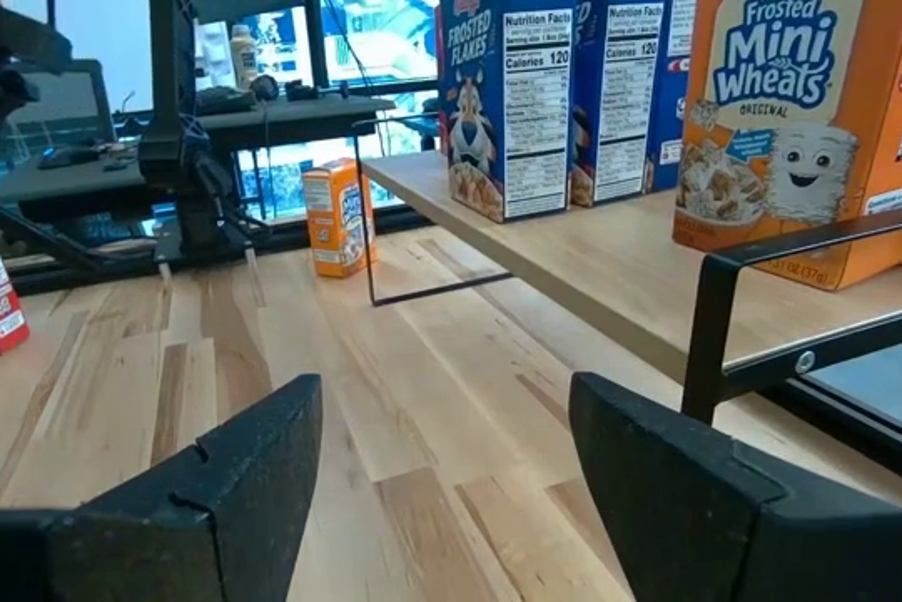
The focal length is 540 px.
Along the gripper's pointing direction, would the blue box at (508,35) lie beyond a 30 cm advance?

nope

Along the gripper's pointing direction, would the orange box at (804,124) lie beyond a 5.7 cm advance?

yep

Would you say the blue box at (508,35) is left or right of the gripper?

right

Is the orange box at (804,124) leftwards compared to the claw?

nope

Determine the vertical component, in the gripper camera image, of the orange box at (804,124)'s offset from the gripper's pointing line. Report lengths in centimeters. Just the number. Positive means down.

-4.8

For alignment with the blue box at (508,35), how much vertical motion in the tool frame does the gripper need (centimeters)? Just the number. Count down as positive.

-8.4

